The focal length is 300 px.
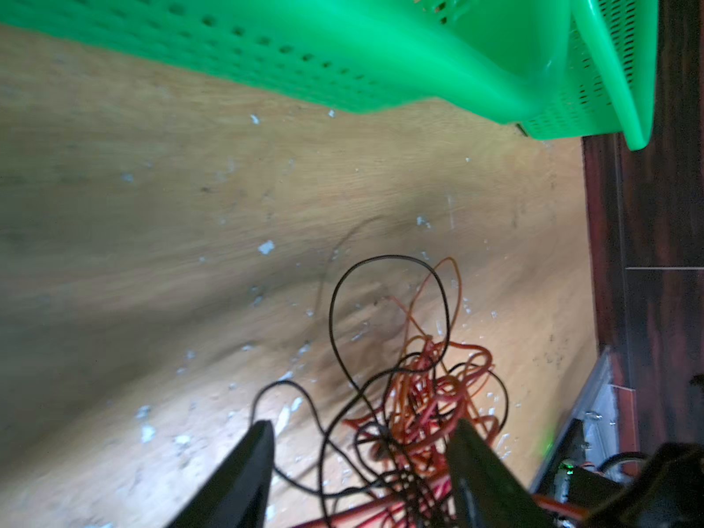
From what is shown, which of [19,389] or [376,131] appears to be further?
[376,131]

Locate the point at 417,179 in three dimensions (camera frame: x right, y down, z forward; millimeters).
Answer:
(49, -58, 217)

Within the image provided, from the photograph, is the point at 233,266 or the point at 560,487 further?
the point at 560,487

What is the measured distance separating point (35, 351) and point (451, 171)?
0.26m

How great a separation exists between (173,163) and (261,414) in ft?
0.37

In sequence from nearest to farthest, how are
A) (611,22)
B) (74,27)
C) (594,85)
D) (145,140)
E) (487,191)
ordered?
(74,27), (145,140), (594,85), (487,191), (611,22)

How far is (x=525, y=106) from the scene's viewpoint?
10.5 cm

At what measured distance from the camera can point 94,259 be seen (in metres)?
0.11

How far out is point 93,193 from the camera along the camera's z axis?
108 millimetres

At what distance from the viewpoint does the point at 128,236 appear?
4.47 inches

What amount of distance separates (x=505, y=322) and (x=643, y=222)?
1.253 ft

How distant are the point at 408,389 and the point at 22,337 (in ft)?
0.56

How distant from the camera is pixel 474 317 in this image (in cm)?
26.3

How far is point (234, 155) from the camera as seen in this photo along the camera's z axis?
0.14 meters

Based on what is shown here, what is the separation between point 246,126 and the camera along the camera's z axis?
14.1 centimetres

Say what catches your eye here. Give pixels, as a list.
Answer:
- orange cable (459, 288)
- black cable (335, 311)

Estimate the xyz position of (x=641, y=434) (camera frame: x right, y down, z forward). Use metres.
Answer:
(0.548, 0.301, 0.541)

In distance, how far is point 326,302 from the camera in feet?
0.55
